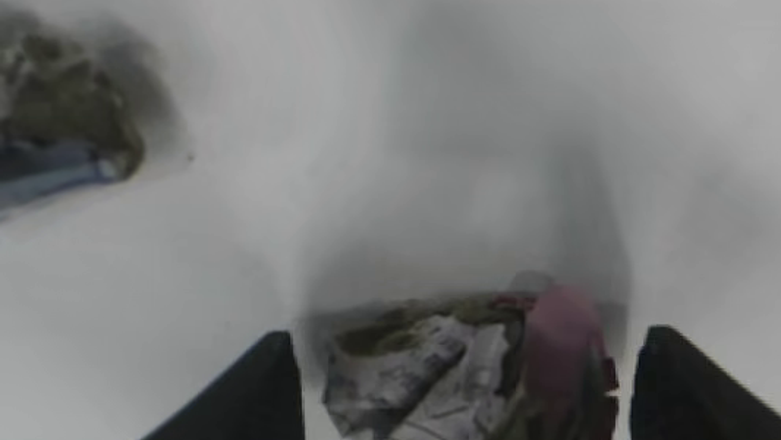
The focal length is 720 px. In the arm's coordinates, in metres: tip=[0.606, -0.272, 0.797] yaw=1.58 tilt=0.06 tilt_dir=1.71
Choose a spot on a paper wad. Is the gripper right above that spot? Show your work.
Paper wad: pixel (465, 424)
Spot straight below the gripper: (464, 351)
Error right in the picture ≈ 0.000 m
Error up in the picture ≈ -0.011 m
Picture right, in the arm's axes = (cos(yaw), sin(yaw)) = (cos(1.58), sin(1.58)) = (-0.009, 1.000)
Picture up, in the arm's axes = (-sin(yaw), cos(yaw)) = (-1.000, -0.009)
Move = error right × picture right + error up × picture up = 0.000 × (-0.009, 1.000) + (-0.011) × (-1.000, -0.009) = (0.011, 0.000) m
New position = tip + move = (0.606, -0.272) + (0.011, 0.000) = (0.617, -0.272) m
Distance to move = √(0.011² + 0.000²) = 0.011 m
Lined up (within 0.02 m)? 0.011 < 0.02, so yes
